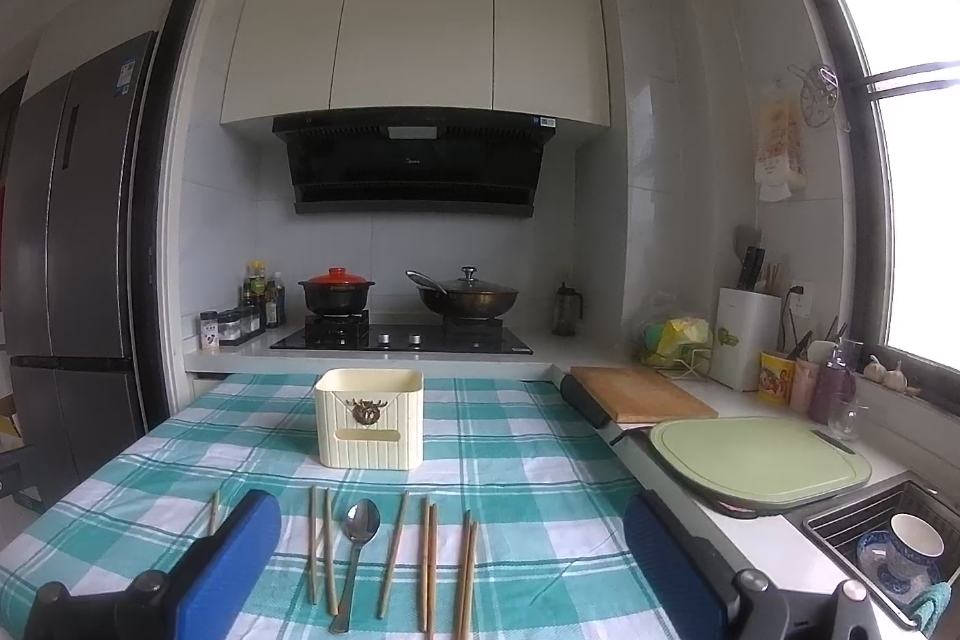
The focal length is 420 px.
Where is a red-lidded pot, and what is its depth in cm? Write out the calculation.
Position in the image: (339, 292)
Edge pixels: (304, 291), (368, 291)
Span in the image = 368 - 304 = 64 px
True span: about 20.6 cm
Depth = focal length * true span / span in the image = 420 * 20.6 / 64 = 135.2 cm
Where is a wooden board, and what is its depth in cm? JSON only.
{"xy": [635, 396], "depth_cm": 73.5}
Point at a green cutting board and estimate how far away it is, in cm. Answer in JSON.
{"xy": [763, 463], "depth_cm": 46.1}
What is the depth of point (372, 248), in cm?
153.4
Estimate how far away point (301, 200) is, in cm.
138.1
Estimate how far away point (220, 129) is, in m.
1.044
